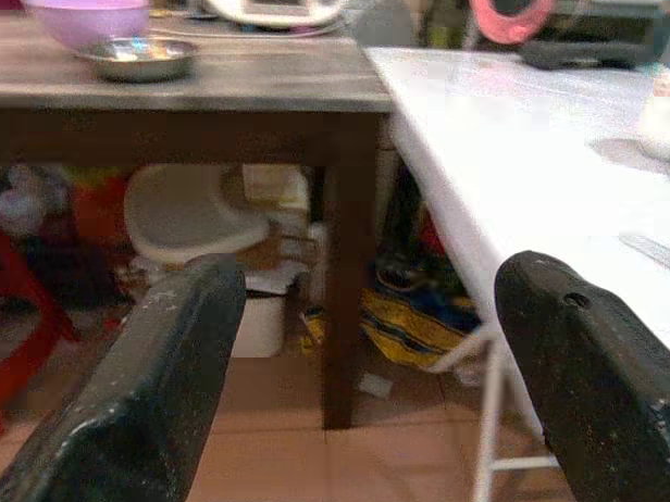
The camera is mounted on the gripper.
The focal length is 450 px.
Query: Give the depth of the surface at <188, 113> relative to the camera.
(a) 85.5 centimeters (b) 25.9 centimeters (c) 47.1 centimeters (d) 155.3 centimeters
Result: c
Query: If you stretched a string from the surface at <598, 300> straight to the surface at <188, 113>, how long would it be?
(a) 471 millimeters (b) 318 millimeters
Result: a
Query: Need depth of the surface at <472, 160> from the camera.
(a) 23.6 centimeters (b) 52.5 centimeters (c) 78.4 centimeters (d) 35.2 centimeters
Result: d
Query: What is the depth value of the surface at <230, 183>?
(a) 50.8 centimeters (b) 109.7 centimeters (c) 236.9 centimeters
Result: b
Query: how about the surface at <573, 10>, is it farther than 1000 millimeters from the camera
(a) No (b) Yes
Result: a
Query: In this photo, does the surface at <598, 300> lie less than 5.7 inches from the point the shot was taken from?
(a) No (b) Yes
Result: b
